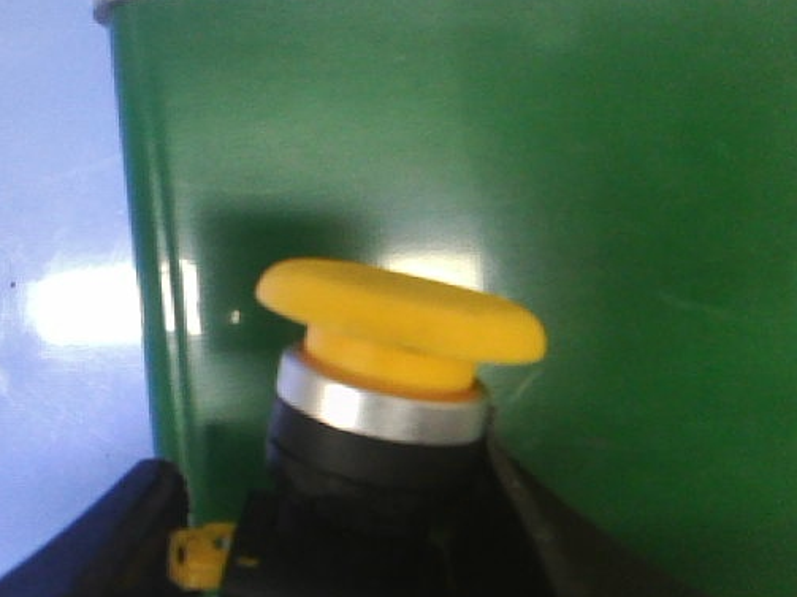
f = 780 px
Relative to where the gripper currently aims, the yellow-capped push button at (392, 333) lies 0.01 m to the right and 0.04 m up.
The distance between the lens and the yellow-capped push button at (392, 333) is 0.10 m.
